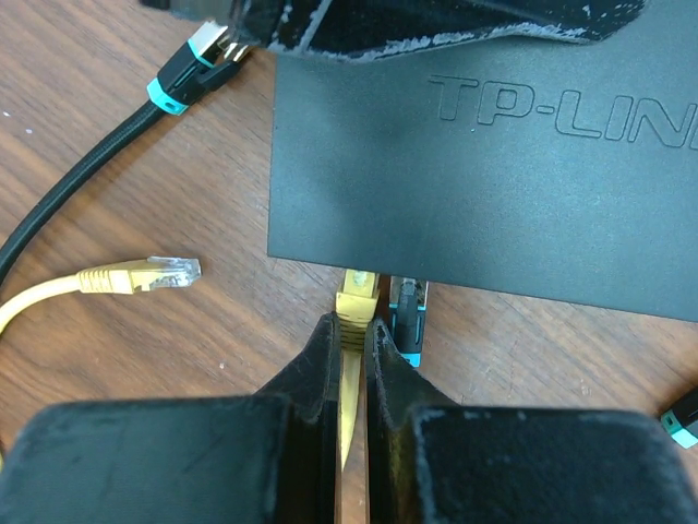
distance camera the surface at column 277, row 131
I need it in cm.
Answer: The camera sees the surface at column 277, row 131 at a depth of 11.9 cm.
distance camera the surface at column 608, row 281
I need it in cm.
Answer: The camera sees the surface at column 608, row 281 at a depth of 11.6 cm.
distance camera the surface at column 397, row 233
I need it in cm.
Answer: The camera sees the surface at column 397, row 233 at a depth of 12.3 cm.
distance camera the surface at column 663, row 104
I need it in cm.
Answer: The camera sees the surface at column 663, row 104 at a depth of 10.3 cm.
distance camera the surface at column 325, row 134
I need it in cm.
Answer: The camera sees the surface at column 325, row 134 at a depth of 11.7 cm.
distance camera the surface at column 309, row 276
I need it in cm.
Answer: The camera sees the surface at column 309, row 276 at a depth of 15.6 cm.
